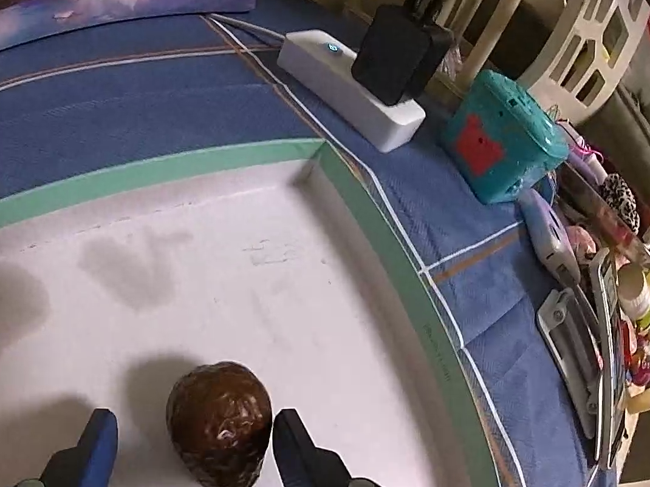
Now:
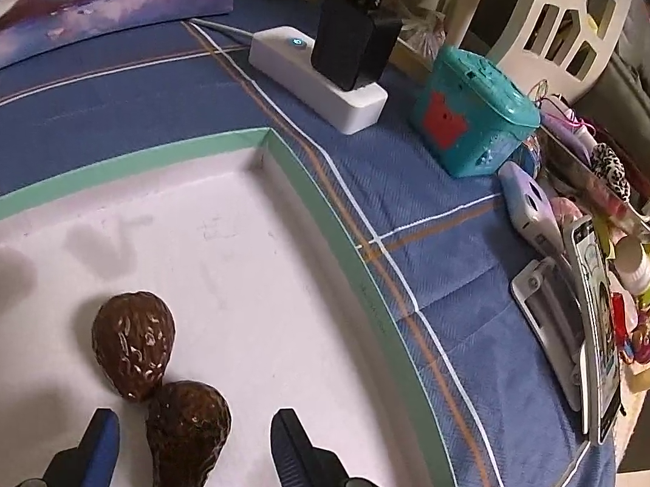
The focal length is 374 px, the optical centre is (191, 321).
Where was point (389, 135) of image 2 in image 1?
[423, 156]
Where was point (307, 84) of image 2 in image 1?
[346, 95]
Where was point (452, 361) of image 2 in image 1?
[493, 399]
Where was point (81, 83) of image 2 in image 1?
[92, 72]
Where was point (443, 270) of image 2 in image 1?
[482, 303]
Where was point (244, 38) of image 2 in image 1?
[271, 39]
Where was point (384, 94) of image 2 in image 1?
[422, 113]
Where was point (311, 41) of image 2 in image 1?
[347, 49]
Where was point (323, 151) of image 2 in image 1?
[369, 170]
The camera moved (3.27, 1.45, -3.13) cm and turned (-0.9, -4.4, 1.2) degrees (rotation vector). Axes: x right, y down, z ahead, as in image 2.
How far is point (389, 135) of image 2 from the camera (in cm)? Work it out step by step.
Match in image 1: (423, 156)
Lens distortion: too large to triangulate
Depth ~ 23.3 cm
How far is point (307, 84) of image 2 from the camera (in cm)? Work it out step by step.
Match in image 1: (346, 95)
Lens distortion: too large to triangulate
Depth ~ 23.0 cm
